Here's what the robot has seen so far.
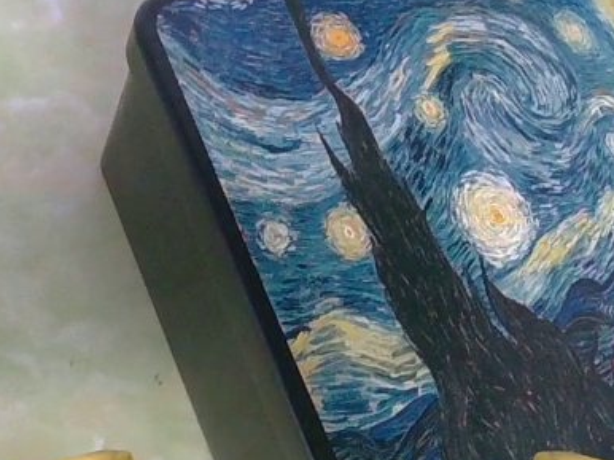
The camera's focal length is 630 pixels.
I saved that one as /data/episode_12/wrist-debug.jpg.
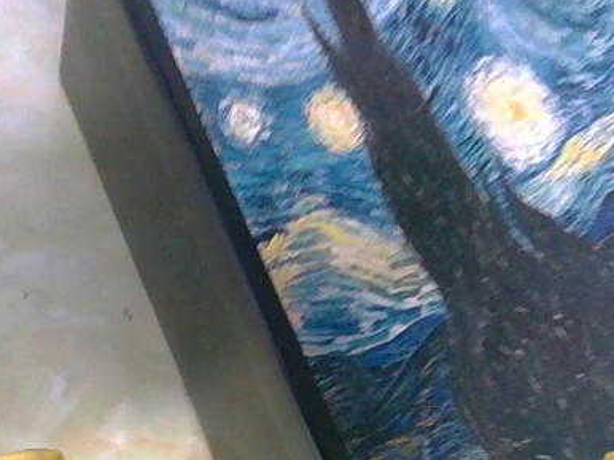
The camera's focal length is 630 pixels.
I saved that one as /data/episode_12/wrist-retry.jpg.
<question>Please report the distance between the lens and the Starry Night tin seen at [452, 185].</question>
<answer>0.145 metres</answer>
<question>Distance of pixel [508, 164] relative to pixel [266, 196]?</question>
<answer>0.066 metres</answer>
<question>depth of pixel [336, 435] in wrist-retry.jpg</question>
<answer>0.115 metres</answer>
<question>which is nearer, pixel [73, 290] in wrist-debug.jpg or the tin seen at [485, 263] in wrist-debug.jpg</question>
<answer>the tin seen at [485, 263] in wrist-debug.jpg</answer>
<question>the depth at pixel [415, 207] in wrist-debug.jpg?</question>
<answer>0.180 metres</answer>
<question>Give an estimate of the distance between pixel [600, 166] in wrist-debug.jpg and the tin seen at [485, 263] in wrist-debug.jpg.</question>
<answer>0.074 metres</answer>
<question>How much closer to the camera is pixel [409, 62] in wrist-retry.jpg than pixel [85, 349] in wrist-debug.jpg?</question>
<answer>0.060 metres</answer>
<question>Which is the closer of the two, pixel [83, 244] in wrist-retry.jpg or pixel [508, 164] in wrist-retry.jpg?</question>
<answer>pixel [508, 164] in wrist-retry.jpg</answer>
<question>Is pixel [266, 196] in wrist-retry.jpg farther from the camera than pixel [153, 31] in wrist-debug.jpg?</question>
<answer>no</answer>
